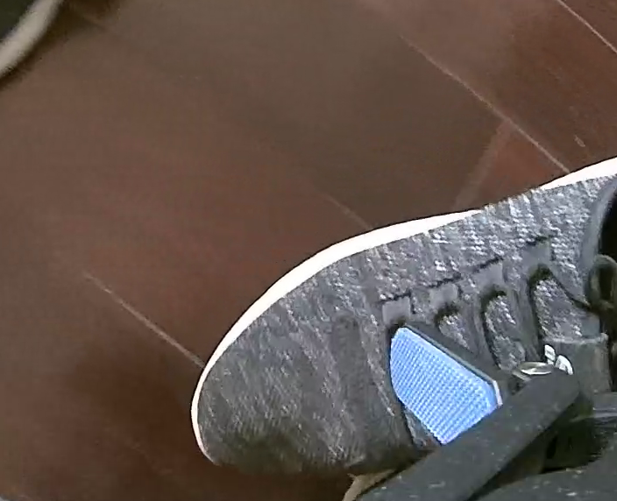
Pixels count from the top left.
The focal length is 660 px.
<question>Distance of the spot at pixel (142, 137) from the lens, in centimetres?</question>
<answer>36.8 cm.</answer>
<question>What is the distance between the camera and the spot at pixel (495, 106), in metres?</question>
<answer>0.428 m.</answer>
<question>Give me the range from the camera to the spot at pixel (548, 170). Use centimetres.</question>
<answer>43.0 cm.</answer>
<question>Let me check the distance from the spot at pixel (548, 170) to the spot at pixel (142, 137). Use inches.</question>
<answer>10.6 in.</answer>
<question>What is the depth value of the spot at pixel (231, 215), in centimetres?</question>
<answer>37.3 cm.</answer>
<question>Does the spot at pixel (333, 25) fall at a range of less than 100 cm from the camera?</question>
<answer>Yep.</answer>
